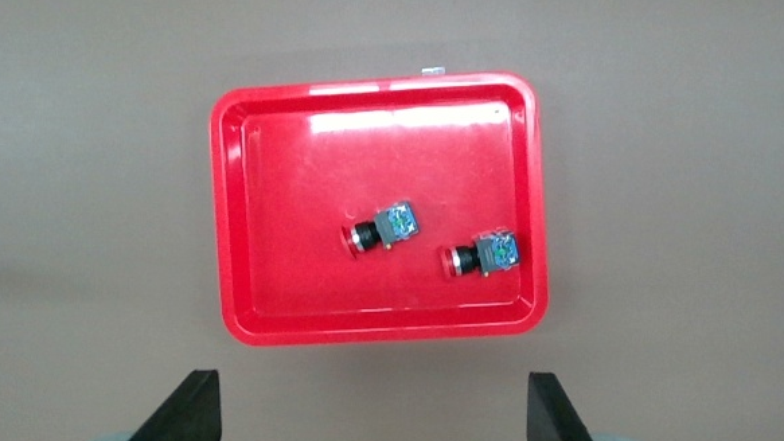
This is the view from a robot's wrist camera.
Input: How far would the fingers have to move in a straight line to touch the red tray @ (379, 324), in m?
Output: 0.38
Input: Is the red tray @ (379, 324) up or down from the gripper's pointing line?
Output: down
